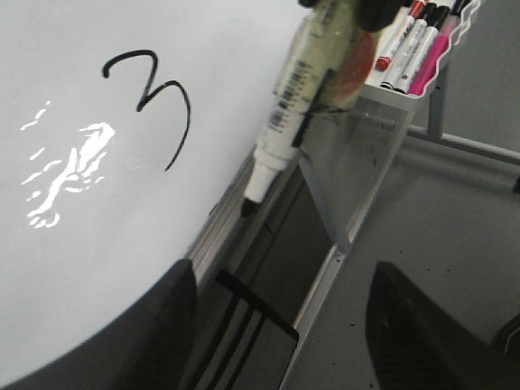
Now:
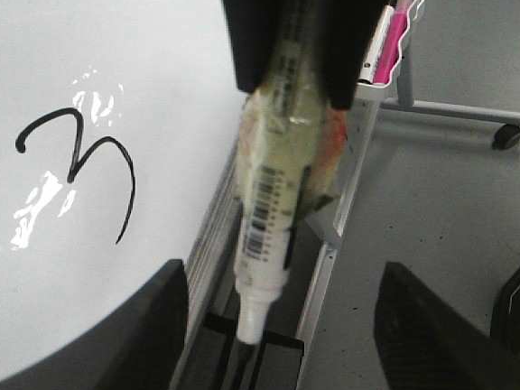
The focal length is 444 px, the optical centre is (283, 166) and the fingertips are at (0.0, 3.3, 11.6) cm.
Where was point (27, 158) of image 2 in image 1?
[108, 83]
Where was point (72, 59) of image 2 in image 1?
[159, 12]
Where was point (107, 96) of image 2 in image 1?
[181, 47]
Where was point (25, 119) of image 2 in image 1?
[113, 52]
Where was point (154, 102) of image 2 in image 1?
[218, 61]
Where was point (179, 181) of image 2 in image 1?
[225, 131]
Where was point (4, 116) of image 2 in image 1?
[98, 46]
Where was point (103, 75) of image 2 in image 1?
[181, 29]
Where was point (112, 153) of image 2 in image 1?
[175, 96]
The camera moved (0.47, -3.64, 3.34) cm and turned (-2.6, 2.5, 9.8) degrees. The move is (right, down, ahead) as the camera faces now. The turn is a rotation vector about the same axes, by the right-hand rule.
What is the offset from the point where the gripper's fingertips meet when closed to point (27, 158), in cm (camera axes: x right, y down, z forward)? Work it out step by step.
Same point in image 1: (108, 83)
Lens distortion: small
Without the rotation = (108, 83) rotated by (2.6, -2.5, -9.8) degrees = (70, 94)
Shift in y = 94 - 158 = -64 px
Pixels from centre = 94 - 166 = -72 px
Depth = (focal length * move down - pixels from centre * move ahead) / shift = (444 * (-3.64) - (-72) * 3.34) / (-64) = (-1616.16 - (-240.48)) / (-64) = -1375.68 / (-64) = 21.5 cm
Right of the camera ≈ -12.2 cm
Down from the camera ≈ -0.4 cm
From the fingertips = (right, down, depth) - fingertips = (-12.2, -0.4, 21.5) - (0.0, 3.3, 11.6) = (-12.2, -3.7, 9.9) cm
Between the fingers? no
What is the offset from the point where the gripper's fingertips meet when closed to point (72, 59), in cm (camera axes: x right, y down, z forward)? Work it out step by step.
Same point in image 1: (159, 12)
Lens distortion: small
Without the rotation = (159, 12) rotated by (2.6, -2.5, -9.8) degrees = (109, 13)
Shift in y = 13 - 59 = -46 px
Pixels from centre = 13 - 166 = -153 px
Depth = (focal length * move down - pixels from centre * move ahead) / shift = (444 * (-3.64) - (-153) * 3.34) / (-46) = (-1616.16 - (-511.02)) / (-46) = -1105.14 / (-46) = 24.0 cm
Right of the camera ≈ -11.3 cm
Down from the camera ≈ -5.7 cm
From the fingertips = (right, down, depth) - fingertips = (-11.3, -5.7, 24.0) - (0.0, 3.3, 11.6) = (-11.3, -9.0, 12.4) cm
Between the fingers? no
